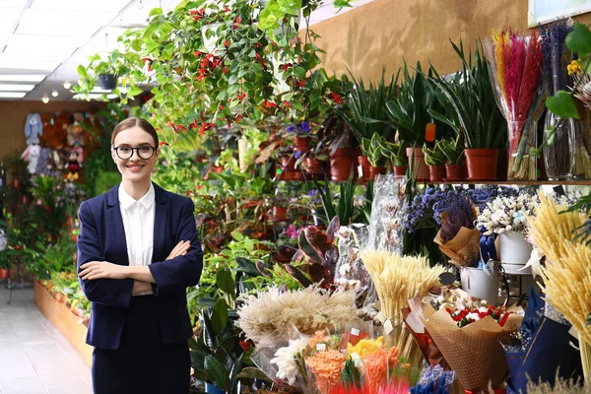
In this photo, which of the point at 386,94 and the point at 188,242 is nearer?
the point at 188,242

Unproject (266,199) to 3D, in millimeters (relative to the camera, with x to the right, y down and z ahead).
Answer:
(-198, 17, 4676)

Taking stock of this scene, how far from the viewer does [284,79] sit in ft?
10.9

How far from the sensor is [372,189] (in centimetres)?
337

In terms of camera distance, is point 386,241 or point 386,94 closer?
point 386,241

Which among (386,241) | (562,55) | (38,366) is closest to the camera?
(562,55)

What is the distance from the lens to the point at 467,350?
188cm

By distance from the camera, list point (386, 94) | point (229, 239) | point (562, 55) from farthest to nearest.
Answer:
point (229, 239)
point (386, 94)
point (562, 55)

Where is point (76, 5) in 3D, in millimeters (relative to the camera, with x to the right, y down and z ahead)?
(-1546, -1352, 4836)

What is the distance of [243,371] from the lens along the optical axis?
2531mm

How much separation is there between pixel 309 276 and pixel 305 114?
126cm

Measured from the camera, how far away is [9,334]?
7281 millimetres

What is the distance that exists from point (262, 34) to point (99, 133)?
353 inches

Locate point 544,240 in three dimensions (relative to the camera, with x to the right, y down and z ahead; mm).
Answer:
(630, 111, 1737)

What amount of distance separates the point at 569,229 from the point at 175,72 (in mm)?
2724

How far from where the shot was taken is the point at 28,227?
10508 mm

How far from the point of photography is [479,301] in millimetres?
2428

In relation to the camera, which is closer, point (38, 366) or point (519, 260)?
point (519, 260)

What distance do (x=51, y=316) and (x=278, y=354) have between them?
6.44 metres

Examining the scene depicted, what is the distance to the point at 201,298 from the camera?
10.9 feet

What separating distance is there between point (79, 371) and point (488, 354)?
15.4 ft

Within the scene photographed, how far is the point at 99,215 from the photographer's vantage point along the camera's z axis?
98.7 inches

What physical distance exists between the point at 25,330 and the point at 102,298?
567 cm
